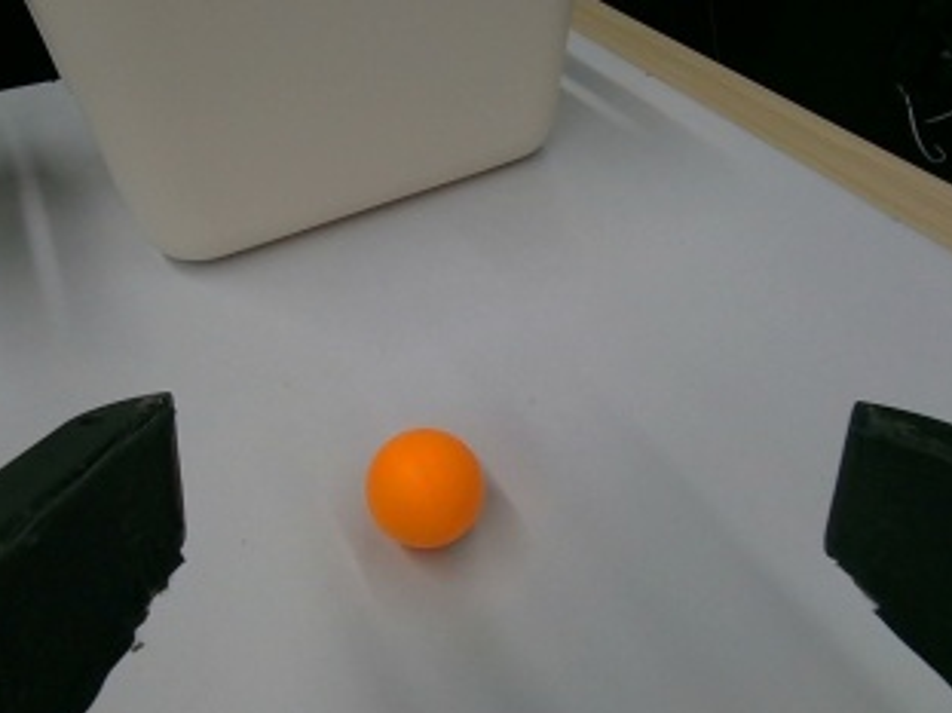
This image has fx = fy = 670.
From this vantage point, how far off is the white plastic bin? (in centimetres) Roughly is fine. Write numbers in words. thirty centimetres
What width must the gripper clear to close on the small orange ball? (in centimetres) Roughly is fine. Write numbers in words. four centimetres
